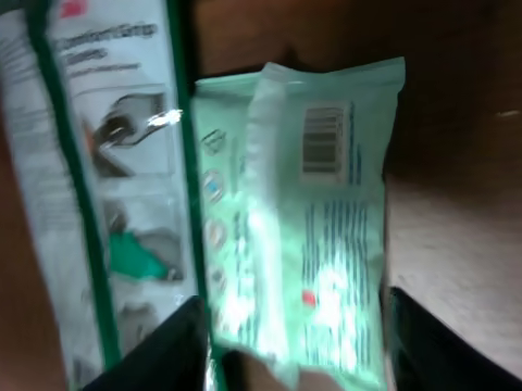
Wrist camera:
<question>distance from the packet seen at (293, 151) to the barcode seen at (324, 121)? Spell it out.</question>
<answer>fifteen millimetres</answer>
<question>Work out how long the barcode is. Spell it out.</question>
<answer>twenty-four millimetres</answer>
